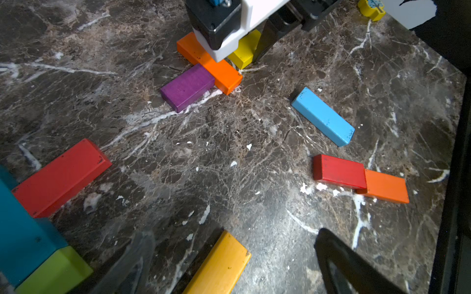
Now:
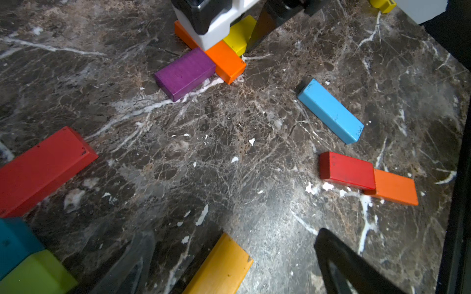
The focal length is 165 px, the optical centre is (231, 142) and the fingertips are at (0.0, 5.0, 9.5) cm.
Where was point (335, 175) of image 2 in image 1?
[327, 175]
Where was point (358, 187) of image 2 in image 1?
[350, 187]
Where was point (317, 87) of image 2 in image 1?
[308, 94]
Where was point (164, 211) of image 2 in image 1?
[171, 212]
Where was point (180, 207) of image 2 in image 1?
[185, 207]
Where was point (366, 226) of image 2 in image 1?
[359, 224]
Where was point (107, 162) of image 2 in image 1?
[120, 168]
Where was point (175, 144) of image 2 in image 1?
[179, 151]
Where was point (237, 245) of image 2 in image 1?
[236, 241]
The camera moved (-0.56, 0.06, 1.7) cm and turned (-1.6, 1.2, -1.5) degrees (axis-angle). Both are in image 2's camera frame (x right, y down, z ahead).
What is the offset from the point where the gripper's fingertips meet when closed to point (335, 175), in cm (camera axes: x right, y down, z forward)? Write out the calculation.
Same point in image 1: (327, 175)
Lens distortion: small
Without the rotation = (327, 175) rotated by (1.6, -1.2, 1.5) degrees = (321, 172)
Disparity in x = 321 - 335 = -14 px
Pixels from centre = 321 - 231 = 90 px
Depth = (focal length * move right - pixels from centre * move ahead) / disparity = (165 * (-0.56) - 90 * 1.7) / (-14) = (-92.4 - 153) / (-14) = -245.4 / (-14) = 17.5 cm
Right of the camera ~ 11.1 cm
Down from the camera ~ 3.2 cm
From the fingertips = (right, down, depth) - fingertips = (11.1, 3.2, 17.5) - (0.0, 5.0, 9.5) = (11.1, -1.8, 8.0) cm
Between the fingers? no
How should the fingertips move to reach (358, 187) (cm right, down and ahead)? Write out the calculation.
Same point in image 1: (350, 187)
Lens distortion: small
Without the rotation = (350, 187) rotated by (1.6, -1.2, 1.5) degrees = (343, 184)
Disparity in x = 343 - 358 = -15 px
Pixels from centre = 343 - 231 = 112 px
Depth = (focal length * move right - pixels from centre * move ahead) / disparity = (165 * (-0.56) - 112 * 1.7) / (-15) = (-92.4 - 190.4) / (-15) = -282.8 / (-15) = 18.9 cm
Right of the camera ~ 14.6 cm
Down from the camera ~ 4.8 cm
From the fingertips = (right, down, depth) - fingertips = (14.6, 4.8, 18.9) - (0.0, 5.0, 9.5) = (14.6, -0.2, 9.4) cm
Between the fingers? no
